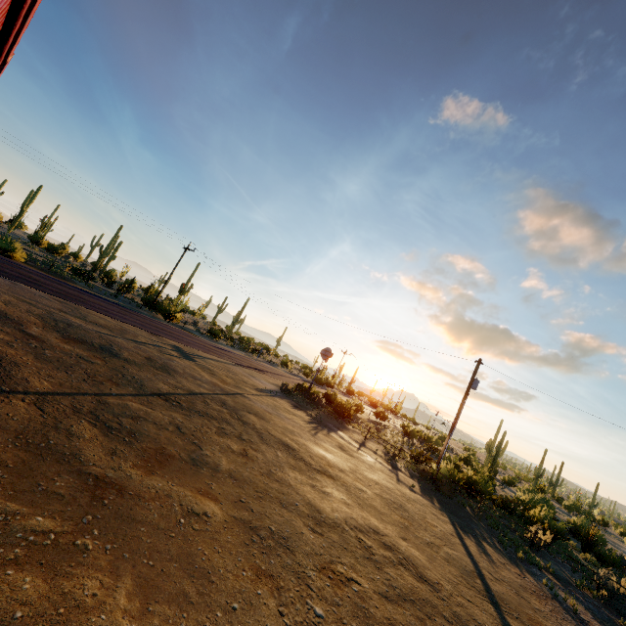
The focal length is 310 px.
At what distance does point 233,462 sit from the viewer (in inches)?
317

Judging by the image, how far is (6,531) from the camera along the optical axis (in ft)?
11.6

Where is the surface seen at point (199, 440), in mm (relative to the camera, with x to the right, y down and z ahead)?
(-3006, 3368, 8258)

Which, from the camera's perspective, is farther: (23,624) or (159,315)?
(159,315)

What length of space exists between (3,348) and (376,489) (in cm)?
1231

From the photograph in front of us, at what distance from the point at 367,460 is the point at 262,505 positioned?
34.2ft

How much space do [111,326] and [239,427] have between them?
9630 mm

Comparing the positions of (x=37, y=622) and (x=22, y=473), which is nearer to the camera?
(x=37, y=622)

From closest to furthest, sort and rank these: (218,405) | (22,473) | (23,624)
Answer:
(23,624) → (22,473) → (218,405)

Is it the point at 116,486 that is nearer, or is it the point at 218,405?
the point at 116,486

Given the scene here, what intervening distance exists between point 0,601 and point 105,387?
6.52 meters

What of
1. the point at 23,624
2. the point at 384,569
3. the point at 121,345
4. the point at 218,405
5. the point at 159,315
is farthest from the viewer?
the point at 159,315

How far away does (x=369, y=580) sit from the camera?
6.02 metres

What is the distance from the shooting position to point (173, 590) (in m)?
3.84

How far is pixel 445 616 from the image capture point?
6070mm

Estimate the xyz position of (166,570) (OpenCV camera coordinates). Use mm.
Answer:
(-1898, 3345, 4062)

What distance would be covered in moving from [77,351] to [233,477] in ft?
23.1

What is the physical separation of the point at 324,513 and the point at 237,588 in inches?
151

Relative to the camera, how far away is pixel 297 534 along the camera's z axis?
6.27 metres

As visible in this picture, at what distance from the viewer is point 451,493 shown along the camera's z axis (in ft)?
56.0

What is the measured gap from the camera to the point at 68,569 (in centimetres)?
345

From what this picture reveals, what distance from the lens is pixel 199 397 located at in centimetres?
1183

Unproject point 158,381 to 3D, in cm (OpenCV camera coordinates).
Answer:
(-555, 249, 1128)
